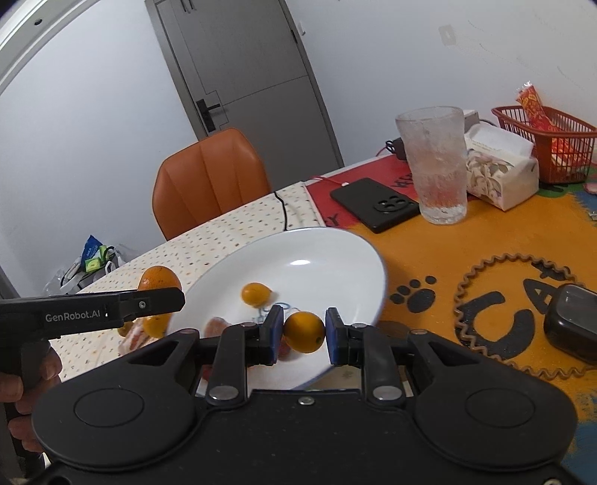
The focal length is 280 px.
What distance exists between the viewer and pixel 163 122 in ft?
5.180

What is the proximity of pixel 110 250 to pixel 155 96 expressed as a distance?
3.885 feet

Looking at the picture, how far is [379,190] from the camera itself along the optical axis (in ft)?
1.326

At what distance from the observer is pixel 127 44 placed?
122.8 cm

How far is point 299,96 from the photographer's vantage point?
67.37 inches

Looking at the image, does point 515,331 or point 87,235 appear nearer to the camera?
point 515,331

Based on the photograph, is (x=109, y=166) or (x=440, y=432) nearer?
(x=440, y=432)

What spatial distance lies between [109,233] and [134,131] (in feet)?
2.695

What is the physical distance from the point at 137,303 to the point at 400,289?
212 millimetres

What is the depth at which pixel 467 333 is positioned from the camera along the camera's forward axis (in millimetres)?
178

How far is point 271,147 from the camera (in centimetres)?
183.3

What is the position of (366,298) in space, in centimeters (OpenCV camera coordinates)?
(4.5, 4.0, 20.7)

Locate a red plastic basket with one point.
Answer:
(548, 149)

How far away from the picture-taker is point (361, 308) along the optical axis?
20.4cm

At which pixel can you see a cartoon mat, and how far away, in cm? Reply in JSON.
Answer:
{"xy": [444, 252], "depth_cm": 26.1}

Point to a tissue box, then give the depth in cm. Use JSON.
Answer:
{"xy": [500, 172], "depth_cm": 25.4}

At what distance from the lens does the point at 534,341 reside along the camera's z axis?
0.468 feet

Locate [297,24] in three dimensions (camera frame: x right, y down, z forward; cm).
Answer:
(-6.1, -146.1, 140.9)

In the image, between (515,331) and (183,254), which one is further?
(183,254)

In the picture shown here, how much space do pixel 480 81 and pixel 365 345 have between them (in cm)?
70.5
